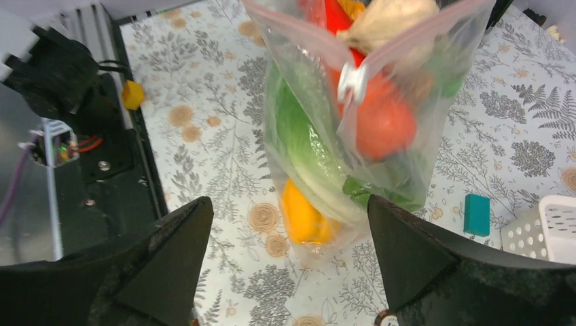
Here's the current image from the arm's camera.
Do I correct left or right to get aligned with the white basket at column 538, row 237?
Right.
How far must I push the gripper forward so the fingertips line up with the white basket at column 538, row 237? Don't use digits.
Five centimetres.
